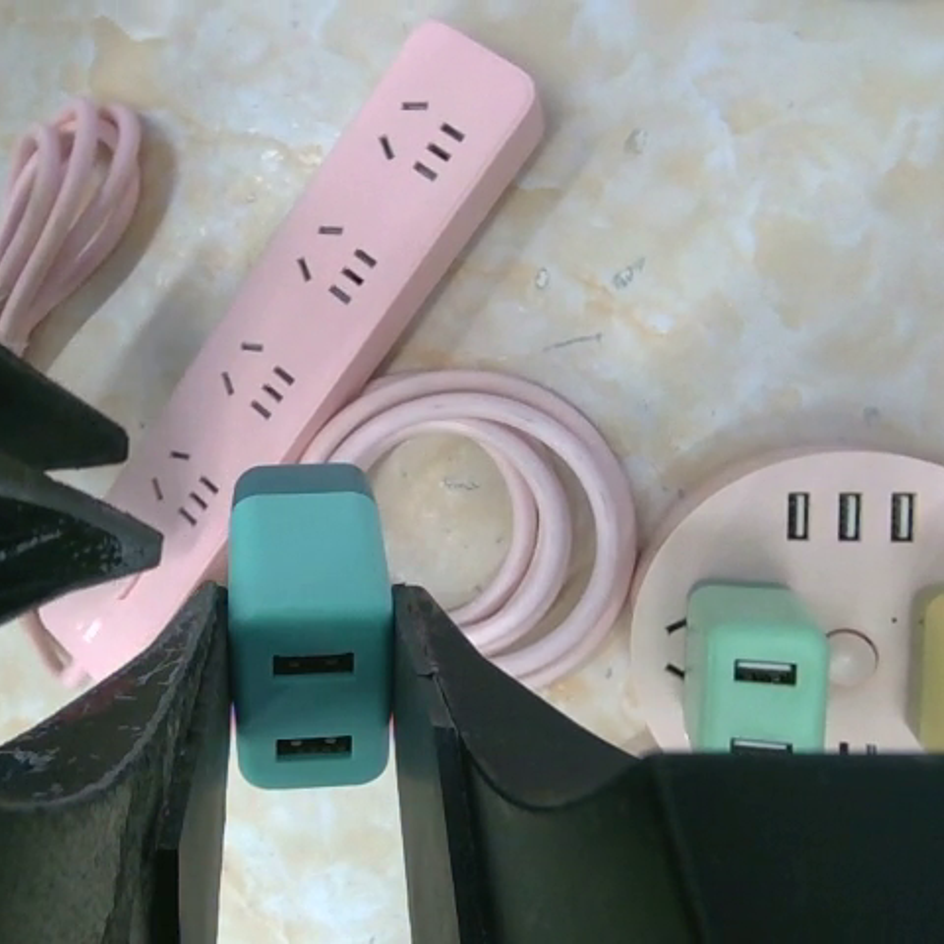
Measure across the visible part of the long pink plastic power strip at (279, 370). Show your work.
Real size ≈ 26.3 cm
Edge pixels: (64, 680), (499, 55)
Size in pixels = √((499 - 64)² + (680 - 55)²) = 761 px
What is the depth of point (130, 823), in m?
0.064
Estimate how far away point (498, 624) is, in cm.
25.4
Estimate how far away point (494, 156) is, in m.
0.233
